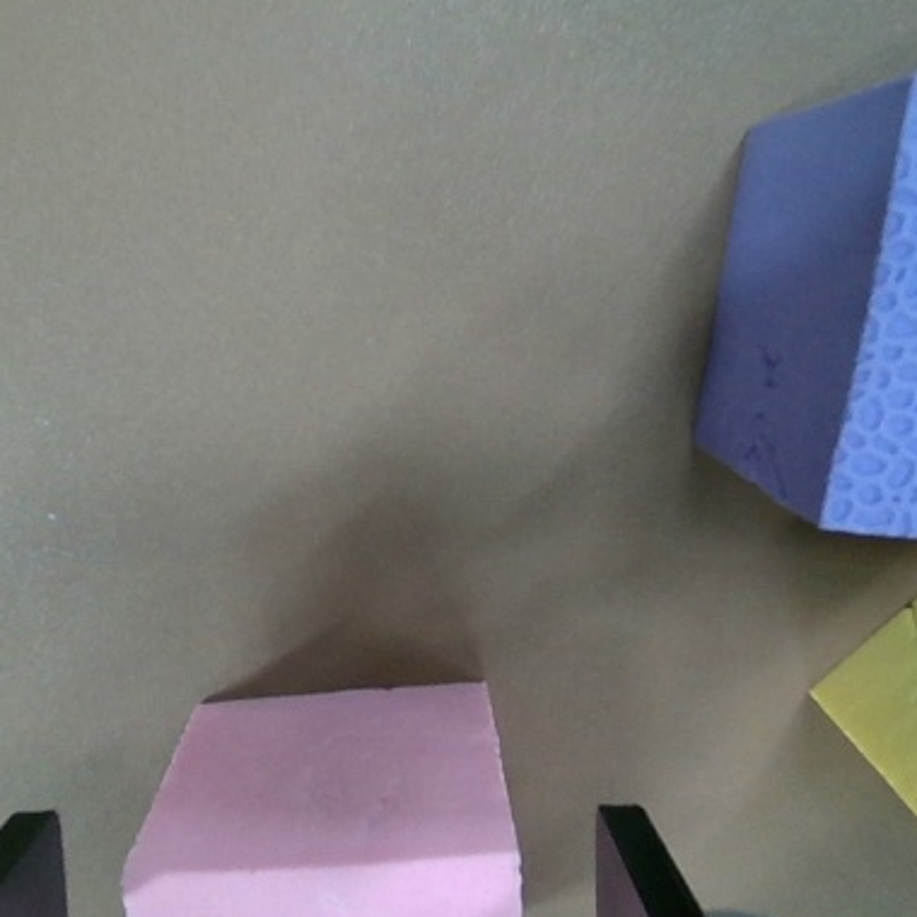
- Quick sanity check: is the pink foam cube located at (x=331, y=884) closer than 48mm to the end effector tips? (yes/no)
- yes
